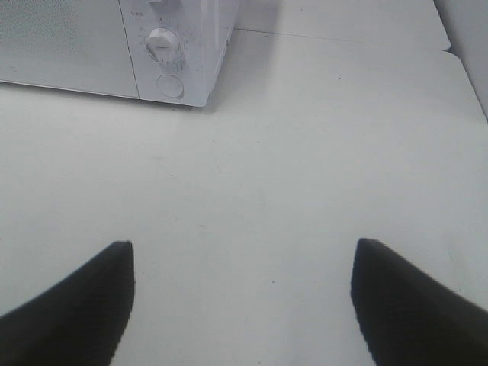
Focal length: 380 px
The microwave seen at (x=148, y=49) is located 383 millimeters from the end effector's fingertips.
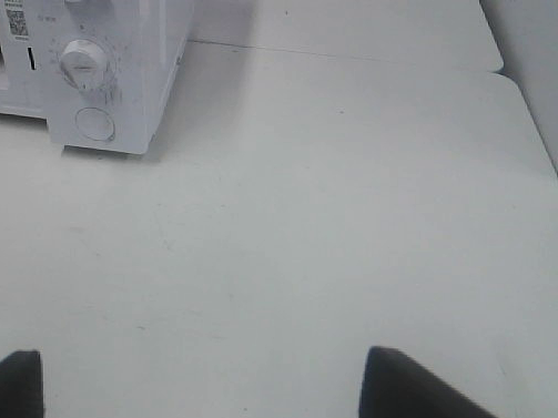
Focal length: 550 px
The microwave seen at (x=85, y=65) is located 375 millimeters from the end effector's fingertips.
